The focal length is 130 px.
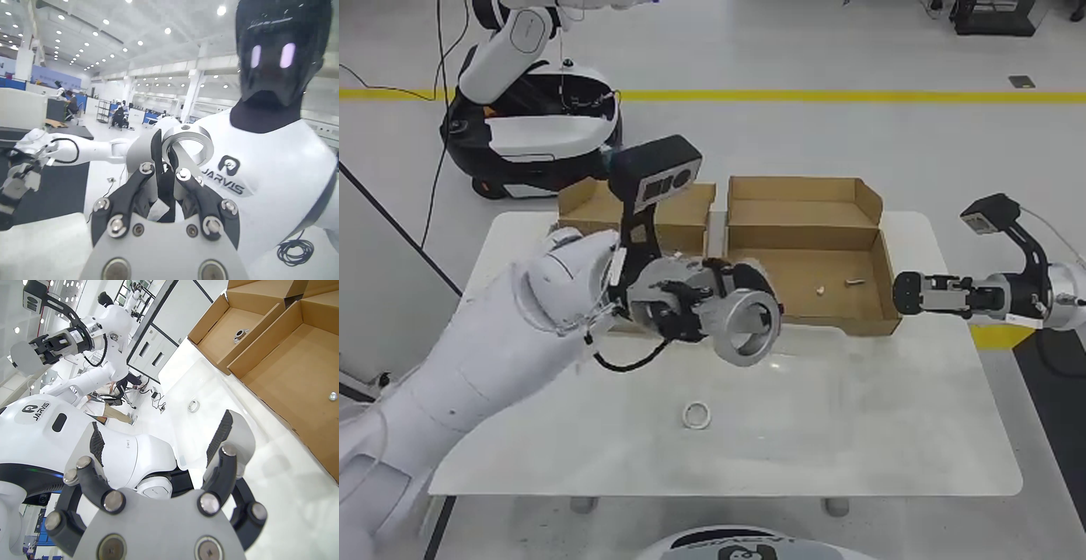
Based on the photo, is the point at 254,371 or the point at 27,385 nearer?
the point at 254,371

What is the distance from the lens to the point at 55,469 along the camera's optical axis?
0.311 m

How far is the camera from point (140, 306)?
267.9cm

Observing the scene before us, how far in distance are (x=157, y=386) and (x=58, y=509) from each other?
2.344m

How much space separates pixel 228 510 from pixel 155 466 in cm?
27.6

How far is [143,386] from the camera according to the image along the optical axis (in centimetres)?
300.5

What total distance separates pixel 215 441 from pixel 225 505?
29.1 centimetres

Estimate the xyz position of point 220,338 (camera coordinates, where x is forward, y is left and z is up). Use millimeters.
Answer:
(500, -233, 322)

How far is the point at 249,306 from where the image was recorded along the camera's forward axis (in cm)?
40.9

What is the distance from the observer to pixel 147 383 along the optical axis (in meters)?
2.870

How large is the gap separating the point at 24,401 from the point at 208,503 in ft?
1.649

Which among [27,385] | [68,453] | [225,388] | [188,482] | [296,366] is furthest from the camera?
[27,385]

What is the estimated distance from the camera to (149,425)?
218.1 cm

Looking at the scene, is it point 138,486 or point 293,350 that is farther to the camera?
point 138,486

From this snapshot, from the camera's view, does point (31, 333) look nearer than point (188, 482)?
No

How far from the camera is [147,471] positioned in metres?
0.464

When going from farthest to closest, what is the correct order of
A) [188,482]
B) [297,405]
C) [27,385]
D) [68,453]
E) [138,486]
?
[27,385]
[188,482]
[138,486]
[68,453]
[297,405]

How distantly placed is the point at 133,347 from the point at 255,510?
3.482ft

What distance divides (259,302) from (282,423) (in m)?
0.385

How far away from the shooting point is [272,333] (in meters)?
0.284

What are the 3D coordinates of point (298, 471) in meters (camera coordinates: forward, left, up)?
(0.209, -0.249, -0.102)

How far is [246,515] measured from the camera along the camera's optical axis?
2.39 inches

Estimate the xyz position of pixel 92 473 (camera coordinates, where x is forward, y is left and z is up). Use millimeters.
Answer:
(70, 40, -32)
